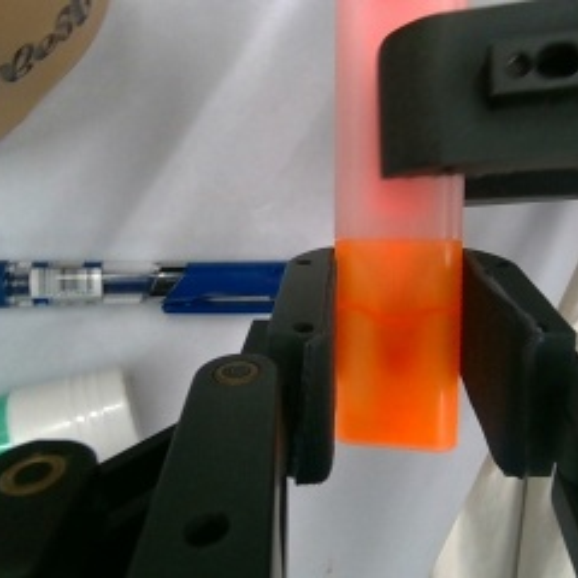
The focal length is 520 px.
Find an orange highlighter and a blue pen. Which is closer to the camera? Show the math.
Orange highlighter: pixel (398, 213), depth ≈ 9.0 cm
Blue pen: pixel (196, 287), depth ≈ 14.6 cm
Compare the depths: 9.0 < 14.6
Closer: orange highlighter
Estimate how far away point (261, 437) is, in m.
0.060
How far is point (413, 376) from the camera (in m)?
0.093
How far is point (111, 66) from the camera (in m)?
0.144
